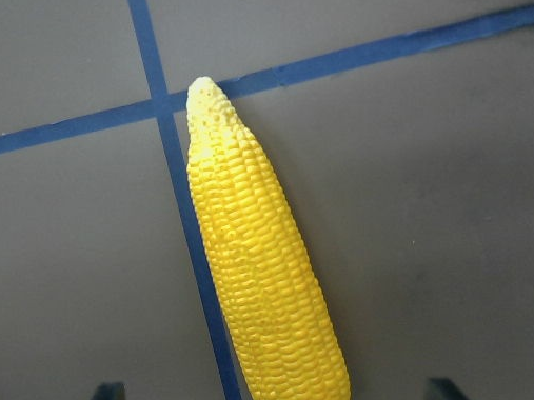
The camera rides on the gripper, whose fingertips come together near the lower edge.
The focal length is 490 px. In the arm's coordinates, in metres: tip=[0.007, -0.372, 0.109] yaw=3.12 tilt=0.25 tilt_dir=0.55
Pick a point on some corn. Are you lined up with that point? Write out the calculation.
Corn: at (291, 360)
Going straight down, the gripper lands at: (290, 306)
Gap right in the picture ≈ 0.001 m
Gap up in the picture ≈ -0.026 m
Picture right, in the arm's axes = (cos(yaw), sin(yaw)) = (cos(3.12), sin(3.12)) = (-1.000, 0.022)
Picture up, in the arm's axes = (-sin(yaw), cos(yaw)) = (-0.022, -1.000)
Move = gap right * picture right + gap up * picture up = 0.001 * (-1.000, 0.022) + (-0.026) * (-0.022, -1.000) = (0.000, 0.026) m
Target = tip + move = (0.007, -0.372) + (0.000, 0.026) = (0.007, -0.346) m
Distance to move = sqrt(0.000^2 + 0.026^2) = 0.026 m
Lined up (within 0.02 m)? 0.026 >= 0.02, so no
